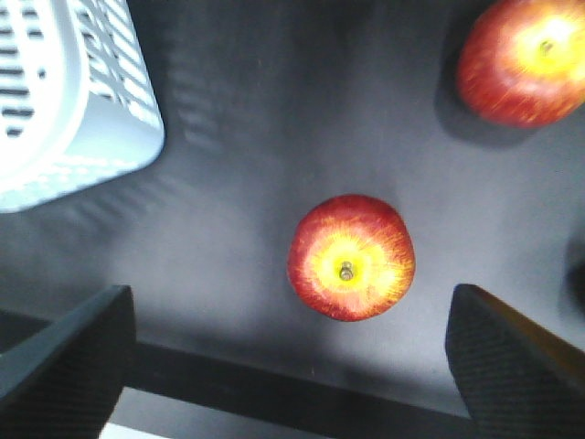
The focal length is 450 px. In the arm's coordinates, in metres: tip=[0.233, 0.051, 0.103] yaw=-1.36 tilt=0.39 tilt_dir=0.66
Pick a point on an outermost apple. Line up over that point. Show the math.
Outermost apple: at (350, 267)
Spot straight below the gripper: (329, 259)
Gap right in the image ≈ 0.012 m
Gap up in the image ≈ -0.003 m
Image right, in the arm's axes = (cos(yaw), sin(yaw)) = (cos(-1.36), sin(-1.36)) = (0.209, -0.978)
Image up, in the arm's axes = (-sin(yaw), cos(yaw)) = (0.978, 0.209)
Move = gap right × image right + gap up × image up = 0.012 × (0.209, -0.978) + (-0.003) × (0.978, 0.209) = (0.000, -0.012) m
New position = tip + move = (0.233, 0.051) + (0.000, -0.012) = (0.233, 0.039) m
Distance to move = √(0.000² + (-0.012)²) = 0.012 m
Lined up to begin with (within 0.02 m)? 0.012 < 0.02, so yes
